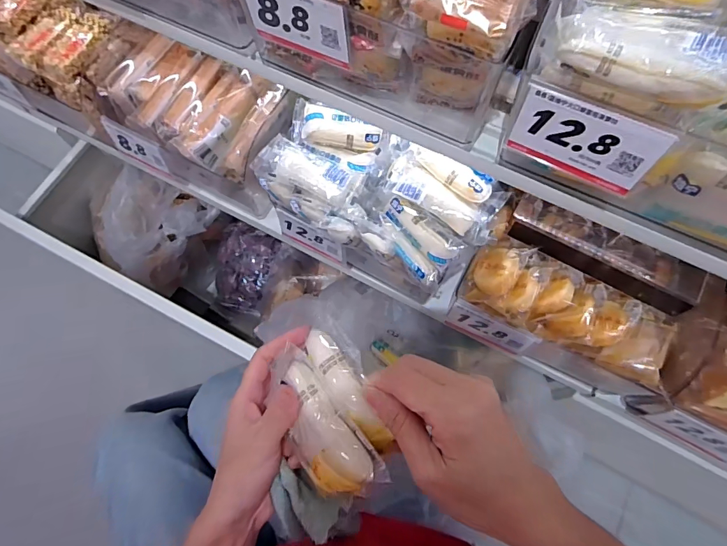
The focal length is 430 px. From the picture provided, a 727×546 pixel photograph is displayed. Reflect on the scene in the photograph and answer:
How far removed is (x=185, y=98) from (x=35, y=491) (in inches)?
49.22

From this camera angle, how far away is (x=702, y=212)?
31.4 centimetres

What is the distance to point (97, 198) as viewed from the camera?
833 millimetres

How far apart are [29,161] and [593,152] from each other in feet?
5.832

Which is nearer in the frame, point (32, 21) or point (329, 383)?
point (329, 383)

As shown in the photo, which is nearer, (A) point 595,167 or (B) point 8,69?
(A) point 595,167

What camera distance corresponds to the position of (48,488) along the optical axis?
1.231 m

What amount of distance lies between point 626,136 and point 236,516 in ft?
1.247

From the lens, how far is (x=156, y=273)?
0.838 metres

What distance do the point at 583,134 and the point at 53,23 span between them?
68.1cm

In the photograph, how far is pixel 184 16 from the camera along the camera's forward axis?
0.443 m

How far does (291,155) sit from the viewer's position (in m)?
0.476

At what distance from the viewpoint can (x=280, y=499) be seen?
0.327m

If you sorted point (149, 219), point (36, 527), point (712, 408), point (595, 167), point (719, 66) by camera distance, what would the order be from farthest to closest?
point (36, 527), point (149, 219), point (712, 408), point (595, 167), point (719, 66)

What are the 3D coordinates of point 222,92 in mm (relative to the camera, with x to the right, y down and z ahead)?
(-187, -239, 568)

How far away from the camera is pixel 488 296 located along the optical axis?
18.64 inches

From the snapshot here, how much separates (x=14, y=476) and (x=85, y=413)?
8.64 inches

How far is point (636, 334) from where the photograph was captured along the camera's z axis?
0.465 m

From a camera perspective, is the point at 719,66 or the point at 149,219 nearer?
the point at 719,66

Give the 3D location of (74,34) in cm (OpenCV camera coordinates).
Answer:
(-38.8, -31.9, 57.5)

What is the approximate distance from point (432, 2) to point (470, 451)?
10.53 inches

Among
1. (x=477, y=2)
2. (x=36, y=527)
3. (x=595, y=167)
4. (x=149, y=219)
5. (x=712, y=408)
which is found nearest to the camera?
(x=477, y=2)

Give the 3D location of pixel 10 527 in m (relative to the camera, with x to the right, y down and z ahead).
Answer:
(-0.946, 0.681, 1.149)
